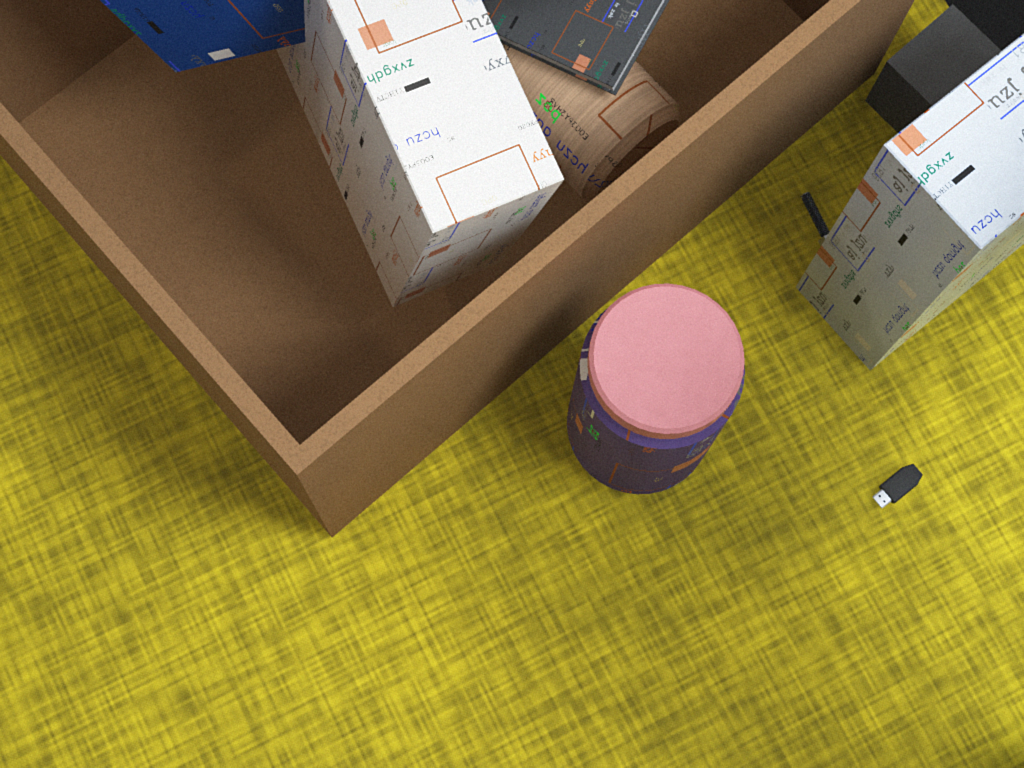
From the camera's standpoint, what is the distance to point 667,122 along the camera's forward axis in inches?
33.35

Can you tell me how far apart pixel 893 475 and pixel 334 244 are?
0.32m

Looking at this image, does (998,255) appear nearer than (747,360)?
Yes

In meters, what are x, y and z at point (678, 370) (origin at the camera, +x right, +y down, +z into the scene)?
(0.075, -0.006, 0.732)

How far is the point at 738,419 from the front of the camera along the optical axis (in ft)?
2.86

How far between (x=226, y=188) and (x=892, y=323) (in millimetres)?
364

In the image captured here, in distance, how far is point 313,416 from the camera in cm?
86.4

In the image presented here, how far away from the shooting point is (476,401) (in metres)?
0.84

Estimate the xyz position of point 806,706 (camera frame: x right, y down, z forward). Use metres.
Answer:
(0.151, 0.165, 0.834)

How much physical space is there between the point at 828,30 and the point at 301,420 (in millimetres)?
335

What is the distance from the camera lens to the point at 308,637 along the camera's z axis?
83.8cm

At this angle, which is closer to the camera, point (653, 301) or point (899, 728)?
point (653, 301)

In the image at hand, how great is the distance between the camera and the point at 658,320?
0.74 m

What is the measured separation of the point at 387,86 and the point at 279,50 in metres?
0.17

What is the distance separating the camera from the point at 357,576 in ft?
2.78

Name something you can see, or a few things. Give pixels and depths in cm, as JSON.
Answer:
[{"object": "bolt", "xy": [815, 216], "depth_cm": 89.3}]

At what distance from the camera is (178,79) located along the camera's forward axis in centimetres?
91.0
